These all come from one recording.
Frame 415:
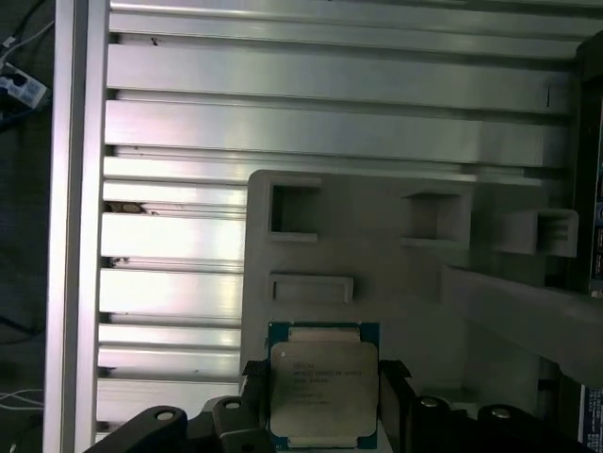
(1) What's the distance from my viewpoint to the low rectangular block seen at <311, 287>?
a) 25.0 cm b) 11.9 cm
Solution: a
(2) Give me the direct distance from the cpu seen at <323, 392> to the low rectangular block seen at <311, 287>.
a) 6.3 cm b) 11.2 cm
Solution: b
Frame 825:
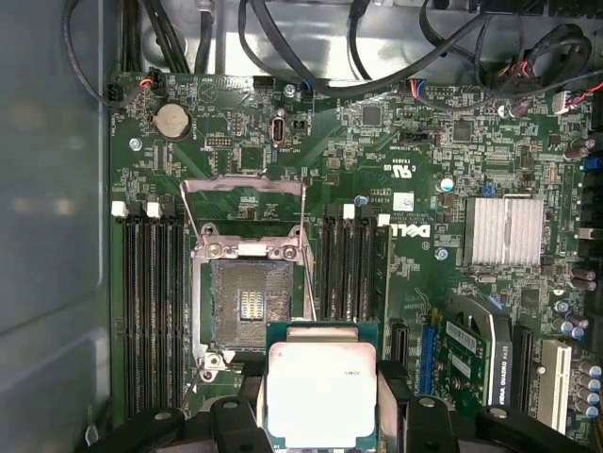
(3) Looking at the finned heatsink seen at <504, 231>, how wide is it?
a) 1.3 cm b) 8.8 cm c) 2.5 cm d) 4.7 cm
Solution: d
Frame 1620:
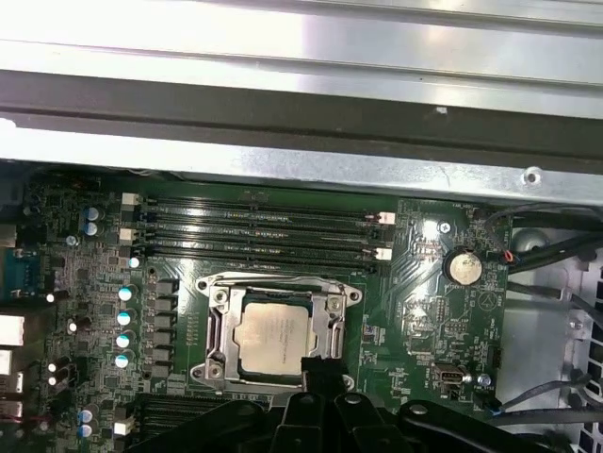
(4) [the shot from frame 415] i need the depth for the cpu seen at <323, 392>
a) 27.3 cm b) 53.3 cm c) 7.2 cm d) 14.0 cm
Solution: d
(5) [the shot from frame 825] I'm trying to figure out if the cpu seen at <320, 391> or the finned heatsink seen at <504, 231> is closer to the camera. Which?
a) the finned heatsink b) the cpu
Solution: b
